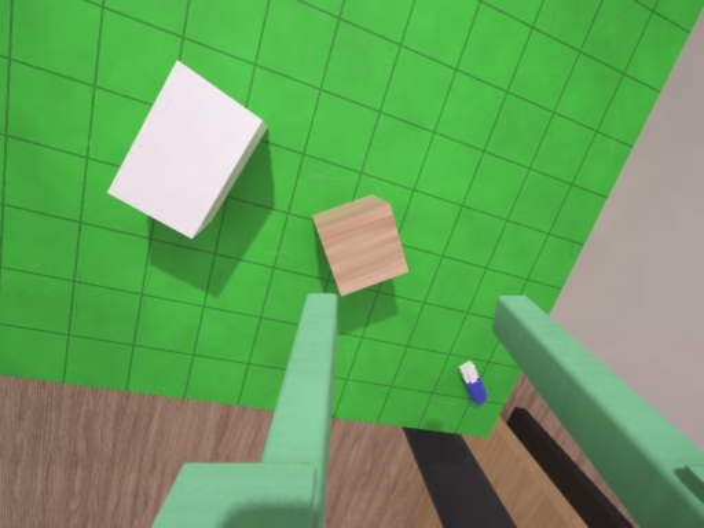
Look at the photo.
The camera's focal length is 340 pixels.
<question>What is the distance between the camera and the plug near 473,382 (cm)? A rough figure will do. Digits only.</question>
<answer>29</answer>
<question>Which is the more faraway one, pixel 358,417 or the block near 360,244?</question>
<answer>pixel 358,417</answer>
<question>How far apart are the plug near 473,382 and the block near 360,244 in real space, point to point (cm)? A rough figure will do. Digits only.</question>
<answer>18</answer>
<question>How much distance separates the camera from pixel 272,125 (cm)? A rough figure will do. Digits only.</question>
<answer>21</answer>
<question>Work out how far pixel 62,380 is from the camera's viewpoint. I need it in cm. A rough figure will do. Digits only.</question>
<answer>24</answer>
<question>Okay, pixel 464,355 versus pixel 253,311: which one's closer to the camera?</question>
<answer>pixel 253,311</answer>
<question>Depth reading at pixel 8,527 (cm)? A rough figure will do. Digits only.</question>
<answer>115</answer>
<question>Report the point-to-point distance between pixel 358,417 and pixel 62,380. I need it in cm. A rough figure will do. Digits only.</question>
<answer>22</answer>
